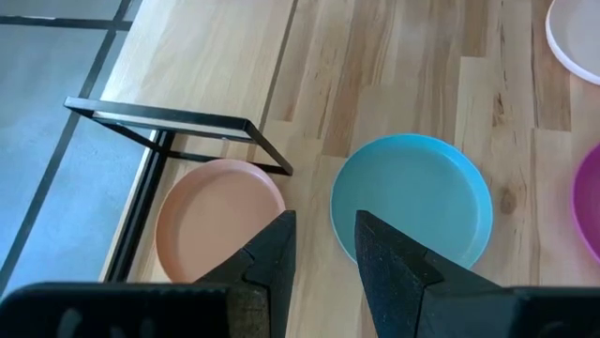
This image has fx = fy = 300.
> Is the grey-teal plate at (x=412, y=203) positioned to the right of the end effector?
yes
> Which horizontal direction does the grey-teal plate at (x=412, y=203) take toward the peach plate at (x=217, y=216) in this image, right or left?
left
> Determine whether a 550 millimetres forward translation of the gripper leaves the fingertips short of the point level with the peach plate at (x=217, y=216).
no
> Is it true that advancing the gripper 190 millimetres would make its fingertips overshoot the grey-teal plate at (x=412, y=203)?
no
